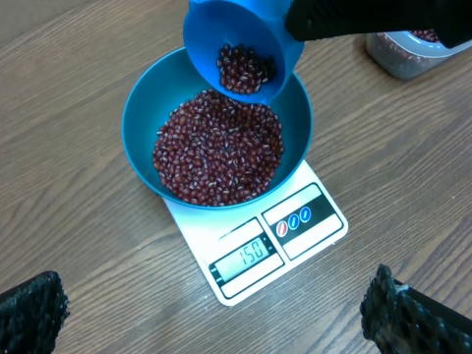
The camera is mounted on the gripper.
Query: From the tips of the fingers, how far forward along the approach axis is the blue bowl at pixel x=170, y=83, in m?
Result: approx. 0.265 meters
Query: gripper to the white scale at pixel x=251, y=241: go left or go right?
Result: right
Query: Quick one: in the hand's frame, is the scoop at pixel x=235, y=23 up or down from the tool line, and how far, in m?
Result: up by 0.071 meters
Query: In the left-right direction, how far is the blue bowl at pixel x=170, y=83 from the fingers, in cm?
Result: left by 5.1 centimeters
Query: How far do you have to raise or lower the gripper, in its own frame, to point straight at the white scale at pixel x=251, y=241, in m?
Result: down by 0.127 meters
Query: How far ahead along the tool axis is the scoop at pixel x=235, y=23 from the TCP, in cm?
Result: approx. 17.3 centimeters
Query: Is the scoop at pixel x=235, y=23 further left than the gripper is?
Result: no
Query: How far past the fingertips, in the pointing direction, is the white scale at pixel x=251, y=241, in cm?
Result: approx. 19.0 centimeters
